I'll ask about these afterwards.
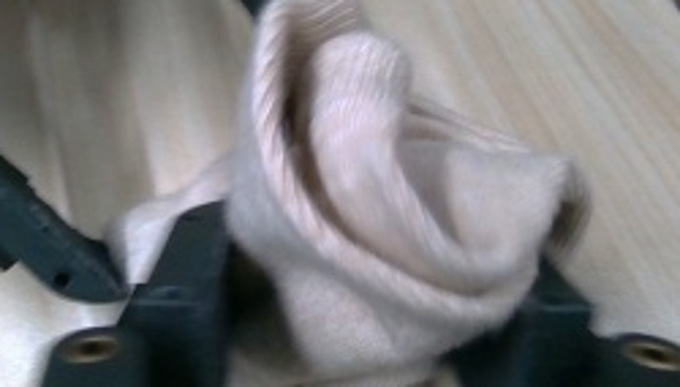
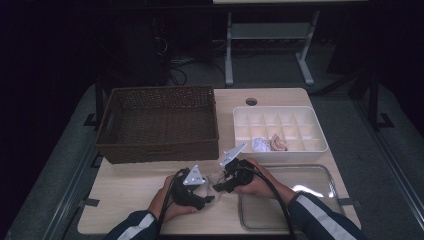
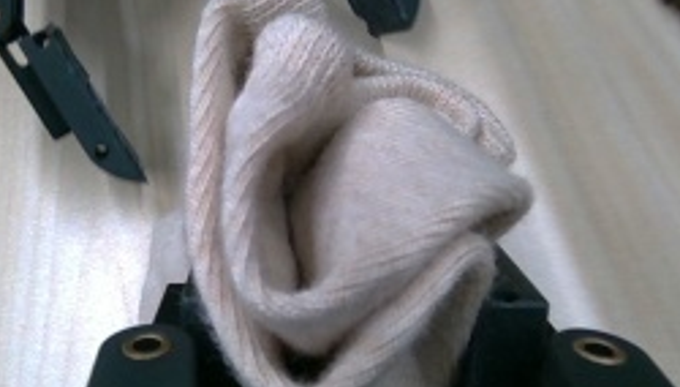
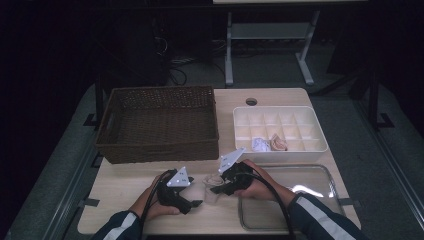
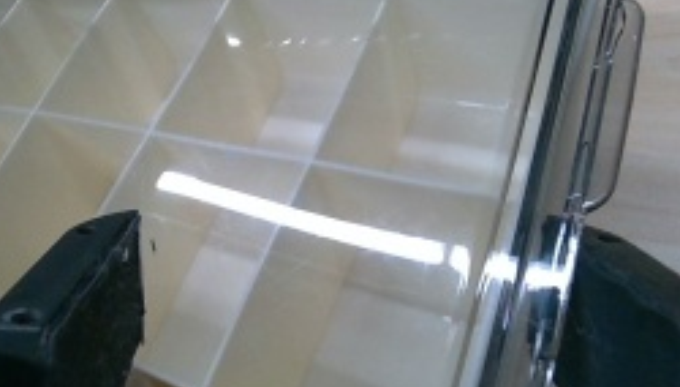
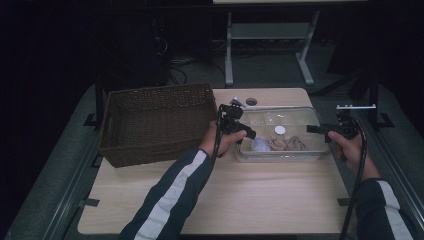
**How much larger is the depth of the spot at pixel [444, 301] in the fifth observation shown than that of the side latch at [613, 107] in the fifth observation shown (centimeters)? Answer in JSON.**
{"value_cm": 5.4}

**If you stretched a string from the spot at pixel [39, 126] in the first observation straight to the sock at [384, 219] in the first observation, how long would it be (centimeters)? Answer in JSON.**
{"value_cm": 11.2}

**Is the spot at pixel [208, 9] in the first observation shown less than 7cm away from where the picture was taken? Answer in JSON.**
{"value": false}

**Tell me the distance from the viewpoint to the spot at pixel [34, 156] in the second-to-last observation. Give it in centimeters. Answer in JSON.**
{"value_cm": 20.4}

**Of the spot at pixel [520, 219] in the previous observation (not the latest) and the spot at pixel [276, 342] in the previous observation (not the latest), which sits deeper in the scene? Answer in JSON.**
{"value": "spot at pixel [276, 342] in the previous observation (not the latest)"}

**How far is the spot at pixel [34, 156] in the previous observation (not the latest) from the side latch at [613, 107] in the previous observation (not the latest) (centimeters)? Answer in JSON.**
{"value_cm": 18.3}

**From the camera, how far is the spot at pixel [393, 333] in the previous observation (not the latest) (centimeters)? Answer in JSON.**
{"value_cm": 17.2}

